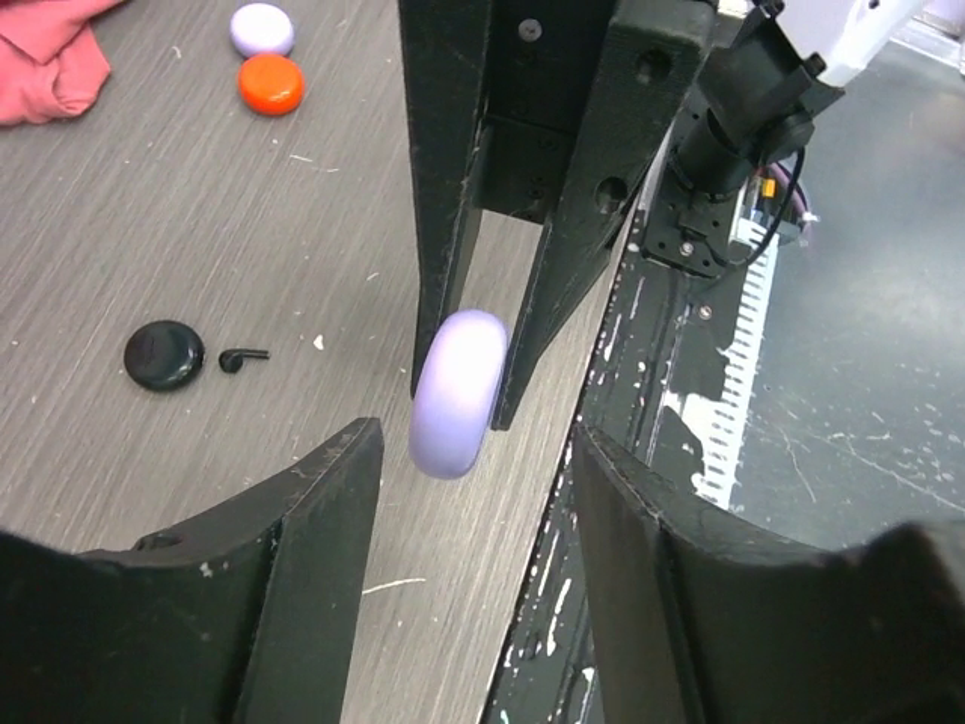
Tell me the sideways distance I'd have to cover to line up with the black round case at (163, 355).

20.6 centimeters to the left

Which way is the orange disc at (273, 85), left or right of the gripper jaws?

Left

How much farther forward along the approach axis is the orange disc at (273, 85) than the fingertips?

37.2 centimeters

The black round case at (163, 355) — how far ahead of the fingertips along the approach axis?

16.5 centimeters

